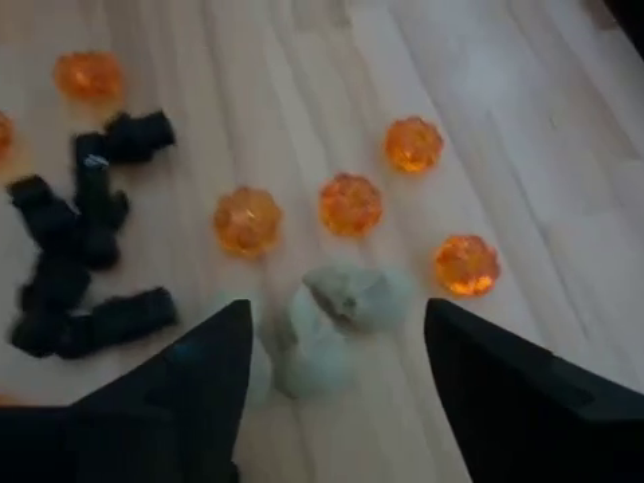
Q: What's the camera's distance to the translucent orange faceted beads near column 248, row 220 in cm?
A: 14.5 centimetres
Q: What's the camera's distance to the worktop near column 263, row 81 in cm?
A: 18.1 centimetres
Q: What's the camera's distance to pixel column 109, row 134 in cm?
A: 14.4 centimetres
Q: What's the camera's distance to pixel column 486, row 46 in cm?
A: 21.9 centimetres
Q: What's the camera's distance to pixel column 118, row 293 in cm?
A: 13.6 centimetres
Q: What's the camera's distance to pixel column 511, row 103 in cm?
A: 20.8 centimetres
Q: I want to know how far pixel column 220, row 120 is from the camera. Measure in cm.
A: 17.0 centimetres
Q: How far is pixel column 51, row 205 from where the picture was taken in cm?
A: 12.9 centimetres
